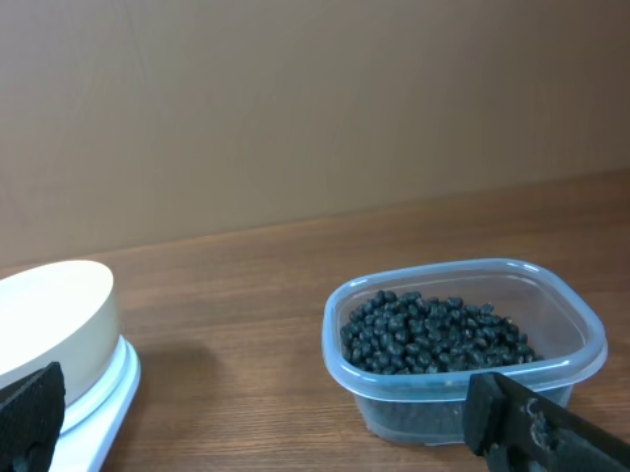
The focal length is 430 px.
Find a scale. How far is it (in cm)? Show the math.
Pixel: (93, 418)
Opposite edges: (77, 399), (122, 420)
Span in the image = √((122 - 77)² + (420 - 399)²) = 50 px
Physical span ≈ 3.8 cm
Distance from the camera = focal length · physical span / span in the image = 430 · 3.8 / 50 = 32.7 cm
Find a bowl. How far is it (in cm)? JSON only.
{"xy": [37, 319], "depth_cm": 40.5}
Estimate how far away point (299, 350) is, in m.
0.379
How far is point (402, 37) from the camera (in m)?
0.518
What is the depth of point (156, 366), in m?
0.402
